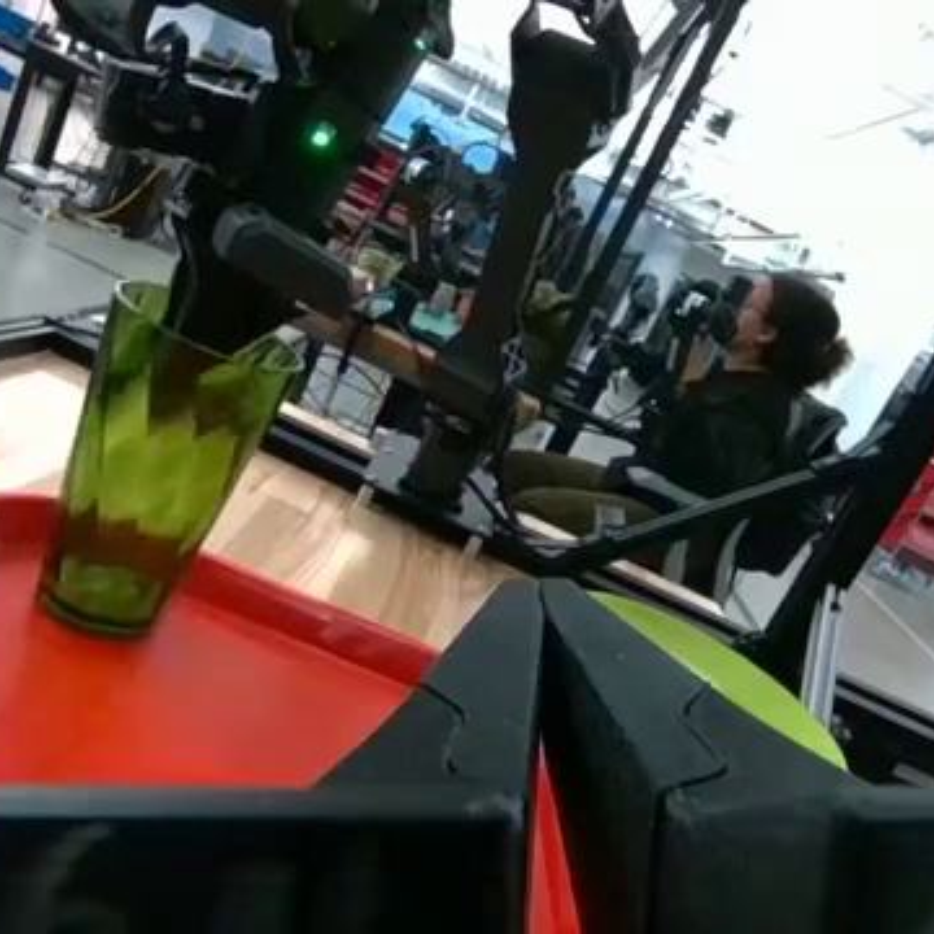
1. Would the centre of the photo get closer to the cup if the cup were nudged slightly rightward?
yes
2. Which side edge of the frame is the cup farthest from: right or left?
right
